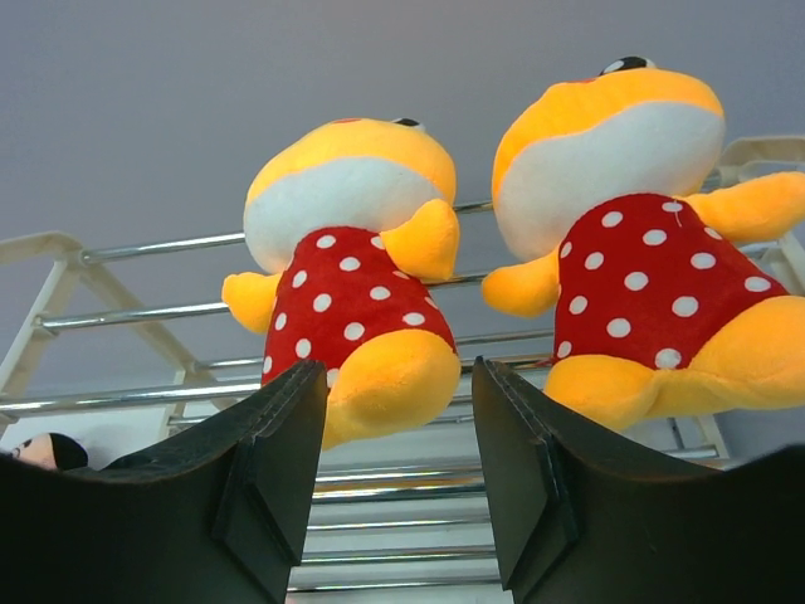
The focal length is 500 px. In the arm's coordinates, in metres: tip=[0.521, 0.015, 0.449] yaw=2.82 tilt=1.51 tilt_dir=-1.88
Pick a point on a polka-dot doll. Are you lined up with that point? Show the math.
Polka-dot doll: pixel (350, 223)
Spot straight below the gripper: (407, 406)
Error right in the picture ≈ -0.023 m
Error up in the picture ≈ 0.084 m
Picture right, in the arm's axes = (cos(yaw), sin(yaw)) = (cos(2.82), sin(2.82)) = (-0.949, 0.316)
Picture up, in the arm's axes = (-sin(yaw), cos(yaw)) = (-0.316, -0.949)
Move = error right · picture right + error up · picture up = -0.023 · (-0.949, 0.316) + 0.084 · (-0.316, -0.949) = (-0.005, -0.087) m
Goal = tip + move = (0.521, 0.015) + (-0.005, -0.087) = (0.516, -0.072) m
Length of the move = √((-0.005)² + (-0.087)²) = 0.087 m
Lined up (within 0.02 m)? 0.087 ≥ 0.02, so no
